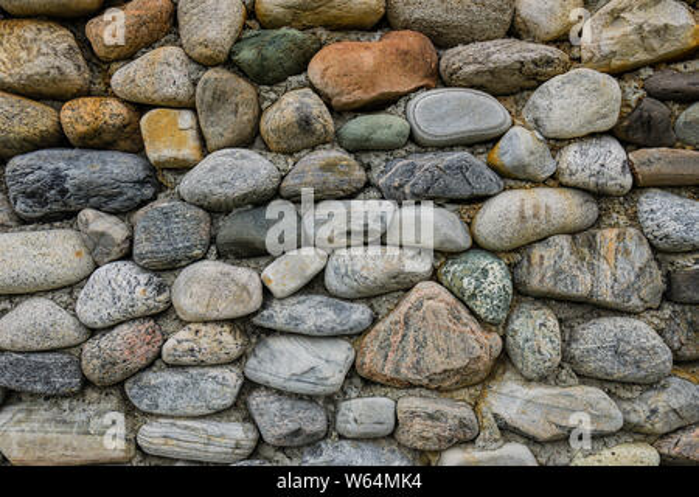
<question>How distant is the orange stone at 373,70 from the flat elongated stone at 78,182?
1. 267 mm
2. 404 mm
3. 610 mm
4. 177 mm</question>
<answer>3.</answer>
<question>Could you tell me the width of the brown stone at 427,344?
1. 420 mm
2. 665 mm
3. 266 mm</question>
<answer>3.</answer>
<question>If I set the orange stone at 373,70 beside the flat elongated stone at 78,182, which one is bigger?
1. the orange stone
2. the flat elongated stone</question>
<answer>2.</answer>
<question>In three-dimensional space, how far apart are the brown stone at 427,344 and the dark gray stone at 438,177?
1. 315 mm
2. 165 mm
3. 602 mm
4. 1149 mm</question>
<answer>1.</answer>
